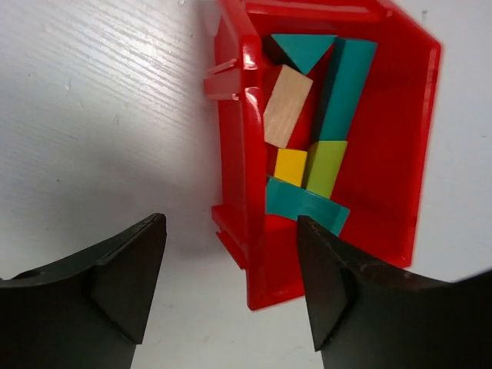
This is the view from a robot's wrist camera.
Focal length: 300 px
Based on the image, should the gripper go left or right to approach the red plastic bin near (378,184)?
Right
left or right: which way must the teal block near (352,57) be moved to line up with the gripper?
Left
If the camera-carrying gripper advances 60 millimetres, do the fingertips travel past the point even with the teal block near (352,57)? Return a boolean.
False
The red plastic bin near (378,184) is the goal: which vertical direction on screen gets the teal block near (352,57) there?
Down
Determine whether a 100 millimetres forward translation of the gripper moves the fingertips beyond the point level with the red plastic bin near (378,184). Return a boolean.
True
